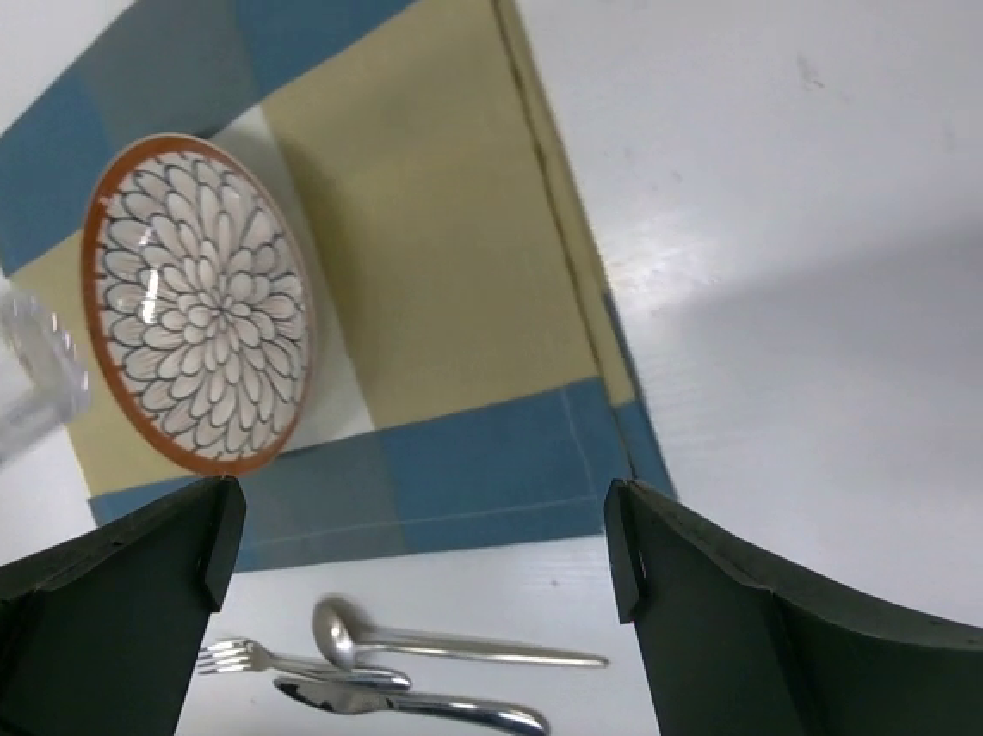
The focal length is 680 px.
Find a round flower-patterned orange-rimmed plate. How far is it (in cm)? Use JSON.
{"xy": [193, 270], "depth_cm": 43.3}
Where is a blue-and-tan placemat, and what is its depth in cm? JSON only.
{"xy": [476, 417], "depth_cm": 36.1}
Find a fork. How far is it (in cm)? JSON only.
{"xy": [231, 654], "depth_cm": 53.1}
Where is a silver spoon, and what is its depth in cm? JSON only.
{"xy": [346, 635], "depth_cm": 45.3}
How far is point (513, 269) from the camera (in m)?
0.328
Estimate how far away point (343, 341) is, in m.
0.393
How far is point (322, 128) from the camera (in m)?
0.362
